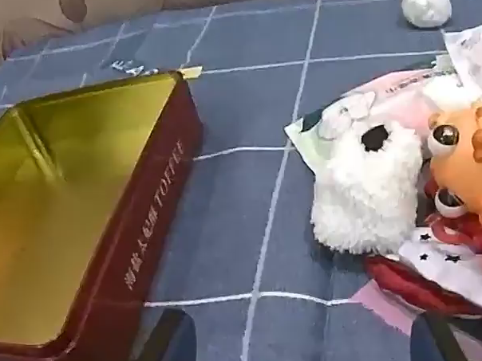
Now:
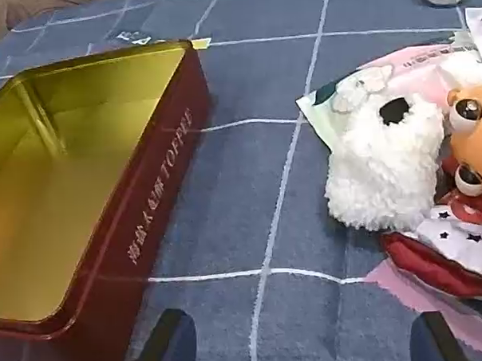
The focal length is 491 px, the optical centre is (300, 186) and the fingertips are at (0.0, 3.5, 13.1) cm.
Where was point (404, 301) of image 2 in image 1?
[387, 320]
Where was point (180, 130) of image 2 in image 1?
[172, 159]
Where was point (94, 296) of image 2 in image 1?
[93, 319]
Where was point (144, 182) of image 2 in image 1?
[138, 210]
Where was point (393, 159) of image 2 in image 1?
[373, 186]
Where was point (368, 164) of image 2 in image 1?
[350, 191]
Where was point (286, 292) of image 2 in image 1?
[275, 314]
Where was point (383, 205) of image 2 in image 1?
[365, 229]
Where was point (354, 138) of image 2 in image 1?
[336, 166]
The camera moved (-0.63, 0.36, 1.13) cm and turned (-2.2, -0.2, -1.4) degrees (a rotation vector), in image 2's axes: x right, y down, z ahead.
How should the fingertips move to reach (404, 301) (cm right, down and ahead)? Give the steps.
Match in image 1: (387, 320)
Lens distortion: small
Corrected for the turn = (387, 320) rotated by (2.2, 0.2, 1.4) degrees = (385, 302)
Shift in x = 385 - 404 = -19 px
Pixels from centre = 385 - 300 = 85 px
Depth = (focal length · move right - pixels from centre · move ahead) / shift = (491 · (-0.63) - 85 · 1.13) / (-19) = (-309.33 - 96.05) / (-19) = -405.38 / (-19) = 21.3 cm
Right of the camera ≈ 4.7 cm
Down from the camera ≈ 5.2 cm
Offset = (right, down, depth) - fingertips = (4.7, 5.2, 21.3) - (0.0, 3.5, 13.1) = (4.7, 1.7, 8.2) cm
Between the fingers? no
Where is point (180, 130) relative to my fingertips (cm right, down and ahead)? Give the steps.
Match in image 1: (172, 159)
Lens distortion: small
Corrected for the turn = (172, 159) rotated by (2.2, 0.2, 1.4) degrees = (174, 137)
Shift in y = 137 - 130 = 7 px, too small to triangulate
Depth ≈ 30.0 cm
Right of the camera ≈ -7.5 cm
Down from the camera ≈ -3.5 cm
Offset = (right, down, depth) - fingertips = (-7.5, -3.5, 30.0) - (0.0, 3.5, 13.1) = (-7.5, -7.0, 16.9) cm
Between the fingers? no
